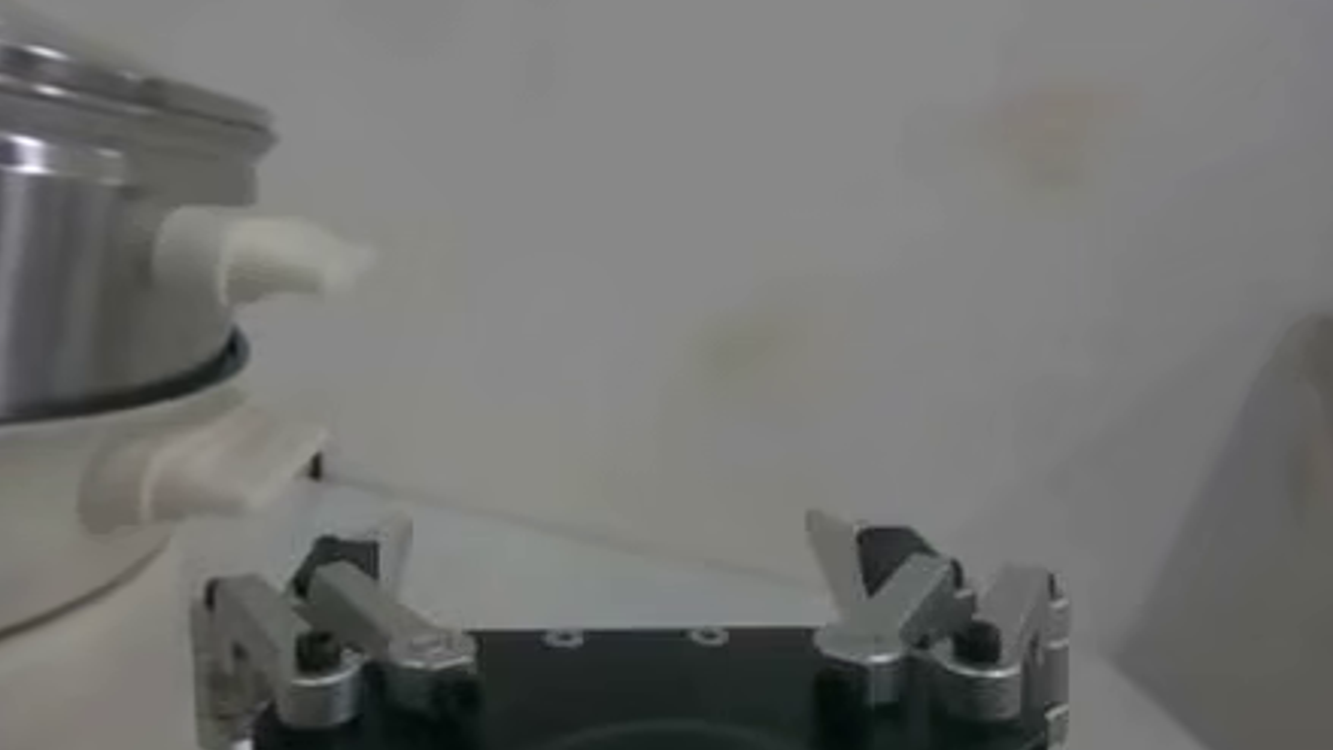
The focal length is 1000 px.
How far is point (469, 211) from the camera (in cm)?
65.5
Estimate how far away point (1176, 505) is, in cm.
64.8
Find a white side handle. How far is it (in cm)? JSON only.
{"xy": [232, 256], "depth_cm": 25.3}
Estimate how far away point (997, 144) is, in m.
0.629
